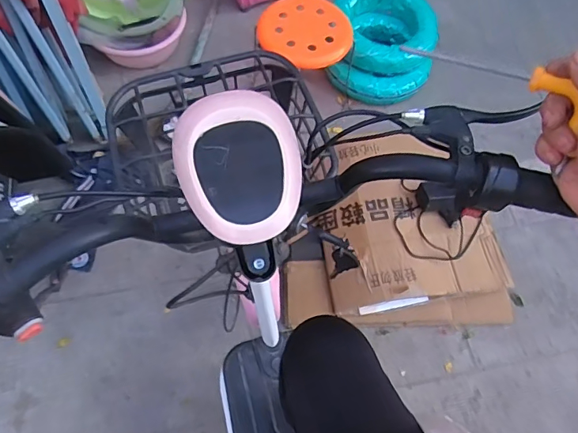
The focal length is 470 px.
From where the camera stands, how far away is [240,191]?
383mm

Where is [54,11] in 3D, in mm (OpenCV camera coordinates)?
(-572, -499, 1179)

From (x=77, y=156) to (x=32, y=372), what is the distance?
674 millimetres

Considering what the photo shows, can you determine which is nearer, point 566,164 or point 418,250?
point 566,164

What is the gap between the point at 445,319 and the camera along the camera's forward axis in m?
1.339

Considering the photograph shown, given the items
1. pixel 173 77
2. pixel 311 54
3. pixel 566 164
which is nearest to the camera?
pixel 566 164

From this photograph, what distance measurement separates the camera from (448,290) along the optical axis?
1.305 m

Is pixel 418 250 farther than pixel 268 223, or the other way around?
pixel 418 250

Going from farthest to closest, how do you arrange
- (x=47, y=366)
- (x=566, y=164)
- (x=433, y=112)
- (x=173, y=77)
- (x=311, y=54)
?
(x=311, y=54), (x=47, y=366), (x=173, y=77), (x=433, y=112), (x=566, y=164)

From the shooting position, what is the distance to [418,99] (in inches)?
75.07

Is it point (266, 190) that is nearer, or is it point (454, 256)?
point (266, 190)

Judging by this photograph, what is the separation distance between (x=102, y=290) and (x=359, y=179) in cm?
112.8

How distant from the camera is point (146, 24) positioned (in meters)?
1.709

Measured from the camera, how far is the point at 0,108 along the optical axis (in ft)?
3.905

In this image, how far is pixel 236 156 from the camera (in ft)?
1.285

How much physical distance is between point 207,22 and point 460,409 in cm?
161.9

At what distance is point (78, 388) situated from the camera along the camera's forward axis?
1.249 m

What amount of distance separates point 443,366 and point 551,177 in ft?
3.440

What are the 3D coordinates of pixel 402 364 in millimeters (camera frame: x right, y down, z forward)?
(317, 416, 1305)

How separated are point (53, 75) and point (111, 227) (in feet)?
3.785

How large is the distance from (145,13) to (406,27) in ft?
3.145

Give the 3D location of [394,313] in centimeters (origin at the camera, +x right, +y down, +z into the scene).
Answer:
(30.1, 27.5, 132.7)

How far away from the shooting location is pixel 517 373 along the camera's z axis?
4.257ft
